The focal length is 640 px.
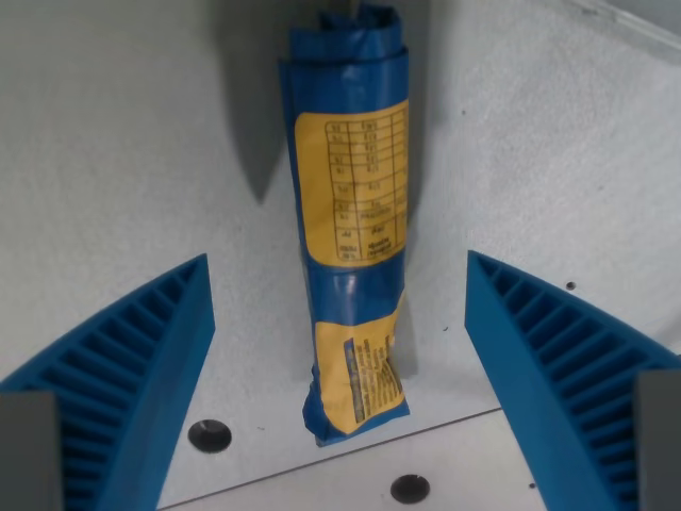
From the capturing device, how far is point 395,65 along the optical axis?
0.579 ft

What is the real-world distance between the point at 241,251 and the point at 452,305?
8.4 cm

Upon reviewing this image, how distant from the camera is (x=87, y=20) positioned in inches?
7.79

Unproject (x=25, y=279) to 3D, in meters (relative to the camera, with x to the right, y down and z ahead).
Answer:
(-0.117, 0.006, 0.238)

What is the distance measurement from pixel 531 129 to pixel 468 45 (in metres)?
0.04

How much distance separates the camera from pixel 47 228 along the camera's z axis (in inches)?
9.01

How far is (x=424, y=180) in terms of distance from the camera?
0.23m

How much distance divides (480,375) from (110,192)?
0.16m

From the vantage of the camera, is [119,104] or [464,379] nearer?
[119,104]

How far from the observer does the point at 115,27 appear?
19.9 cm

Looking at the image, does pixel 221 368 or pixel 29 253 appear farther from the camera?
pixel 221 368

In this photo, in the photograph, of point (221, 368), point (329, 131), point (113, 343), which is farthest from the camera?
point (221, 368)

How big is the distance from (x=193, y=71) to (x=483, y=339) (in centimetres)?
12.7

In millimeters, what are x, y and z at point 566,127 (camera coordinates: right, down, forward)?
(75, -46, 218)

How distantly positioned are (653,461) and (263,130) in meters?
0.16

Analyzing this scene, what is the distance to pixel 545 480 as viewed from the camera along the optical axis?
0.379 feet

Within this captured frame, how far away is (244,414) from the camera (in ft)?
0.89

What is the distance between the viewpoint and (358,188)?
19.0 cm

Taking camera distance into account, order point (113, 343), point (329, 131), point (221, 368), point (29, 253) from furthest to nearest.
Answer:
point (221, 368) > point (29, 253) > point (329, 131) > point (113, 343)

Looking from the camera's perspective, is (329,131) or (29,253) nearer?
(329,131)

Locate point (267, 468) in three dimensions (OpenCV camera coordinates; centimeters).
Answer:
(-3.4, 9.2, 28.7)

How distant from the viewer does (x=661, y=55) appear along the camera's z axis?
0.21 meters
